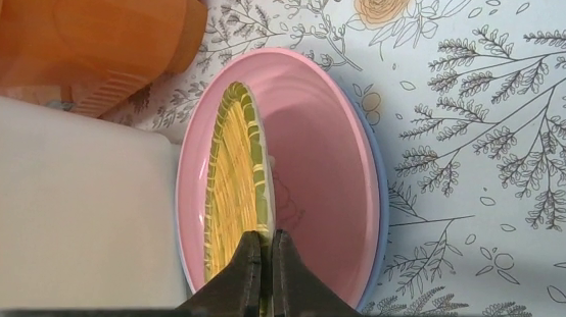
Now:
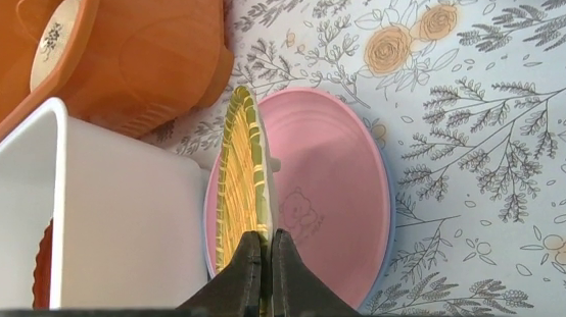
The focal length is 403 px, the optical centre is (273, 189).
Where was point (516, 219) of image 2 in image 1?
[550, 226]
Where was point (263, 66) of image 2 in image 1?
[238, 20]
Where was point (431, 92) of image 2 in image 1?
[440, 47]
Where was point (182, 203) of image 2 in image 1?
[148, 189]
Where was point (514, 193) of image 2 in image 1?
[549, 189]
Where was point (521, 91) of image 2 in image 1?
out of view
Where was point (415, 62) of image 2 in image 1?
[419, 7]
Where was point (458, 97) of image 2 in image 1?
[476, 54]
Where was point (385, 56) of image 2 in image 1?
[381, 0]
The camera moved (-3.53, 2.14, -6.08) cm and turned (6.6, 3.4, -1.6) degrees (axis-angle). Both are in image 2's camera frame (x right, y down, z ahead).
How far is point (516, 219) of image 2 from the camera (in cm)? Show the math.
Match in image 1: (550, 226)
Lens distortion: small
Without the rotation = (550, 226) rotated by (-6.6, -3.4, 1.6) degrees = (519, 279)
Shift in y = 279 - 219 = 60 px
Pixels from centre = 279 - 189 = 90 px
Depth = (focal length × move down - pixels from centre × move ahead) / shift = (403 × 2.14 - 90 × (-6.08)) / 60 = (862.42 - (-547.2)) / 60 = 1409.62 / 60 = 23.5 cm
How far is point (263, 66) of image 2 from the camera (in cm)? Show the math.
Match in image 1: (238, 20)
Lens distortion: small
Without the rotation = (238, 20) rotated by (-6.6, -3.4, 1.6) degrees = (220, 70)
Shift in x = 220 - 263 = -43 px
Pixels from centre = 220 - 273 = -53 px
Depth = (focal length × move right - pixels from centre × move ahead) / shift = (403 × (-3.53) - (-53) × (-6.08)) / (-43) = (-1422.59 - 322.24) / (-43) = -1744.83 / (-43) = 40.6 cm
